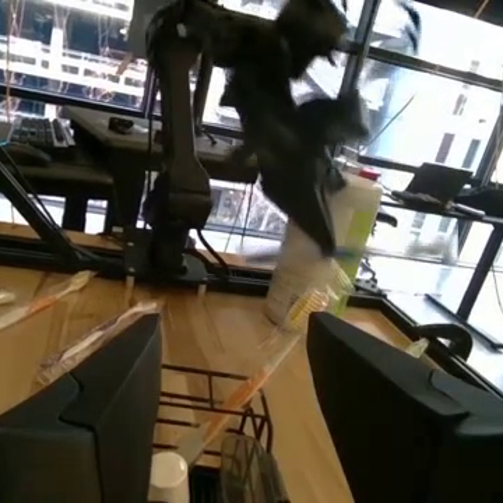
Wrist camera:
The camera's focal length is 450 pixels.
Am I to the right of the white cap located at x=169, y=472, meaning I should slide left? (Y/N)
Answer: Y
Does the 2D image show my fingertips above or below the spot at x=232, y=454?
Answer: above
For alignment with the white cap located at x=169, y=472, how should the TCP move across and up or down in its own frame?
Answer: 0.025m left, 0.122m down
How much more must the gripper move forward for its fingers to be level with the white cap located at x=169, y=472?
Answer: approx. 0.070m
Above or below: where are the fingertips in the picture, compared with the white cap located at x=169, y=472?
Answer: above
